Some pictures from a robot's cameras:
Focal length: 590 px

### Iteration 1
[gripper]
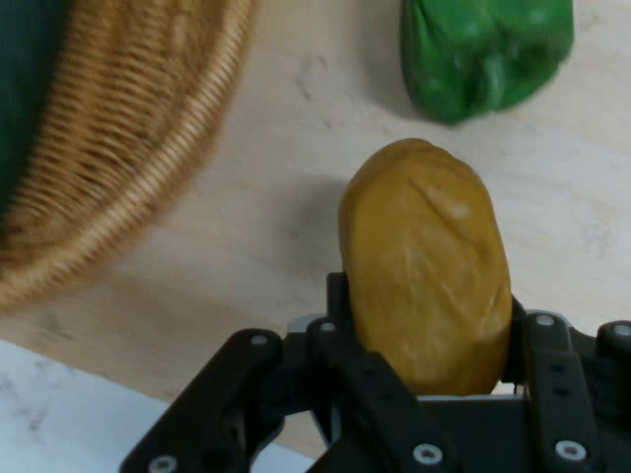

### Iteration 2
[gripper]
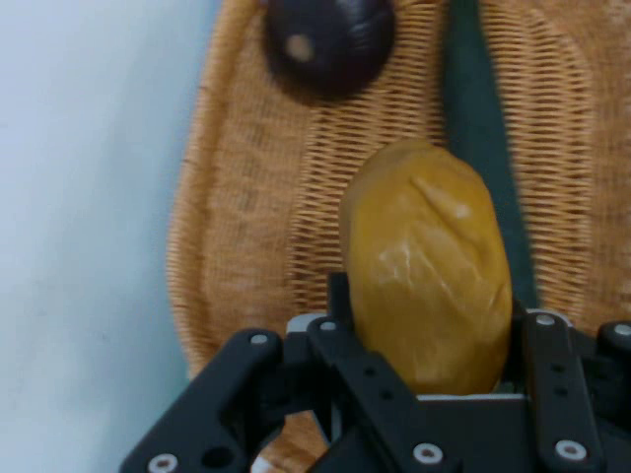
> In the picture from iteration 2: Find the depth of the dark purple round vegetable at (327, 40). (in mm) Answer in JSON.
{"value_mm": 343}
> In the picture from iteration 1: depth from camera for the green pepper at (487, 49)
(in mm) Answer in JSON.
{"value_mm": 233}
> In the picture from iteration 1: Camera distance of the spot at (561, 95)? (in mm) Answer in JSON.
{"value_mm": 267}
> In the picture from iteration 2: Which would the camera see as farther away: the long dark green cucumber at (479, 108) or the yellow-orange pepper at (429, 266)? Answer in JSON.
{"value": "long dark green cucumber"}
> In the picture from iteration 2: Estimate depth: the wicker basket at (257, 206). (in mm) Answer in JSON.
{"value_mm": 369}
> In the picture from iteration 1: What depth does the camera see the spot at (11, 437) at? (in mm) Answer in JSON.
{"value_mm": 254}
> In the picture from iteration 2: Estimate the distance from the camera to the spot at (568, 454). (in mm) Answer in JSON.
{"value_mm": 94}
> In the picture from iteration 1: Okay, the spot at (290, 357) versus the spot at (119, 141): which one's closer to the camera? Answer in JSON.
{"value": "spot at (290, 357)"}
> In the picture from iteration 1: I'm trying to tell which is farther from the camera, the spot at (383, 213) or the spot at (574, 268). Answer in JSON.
{"value": "spot at (574, 268)"}
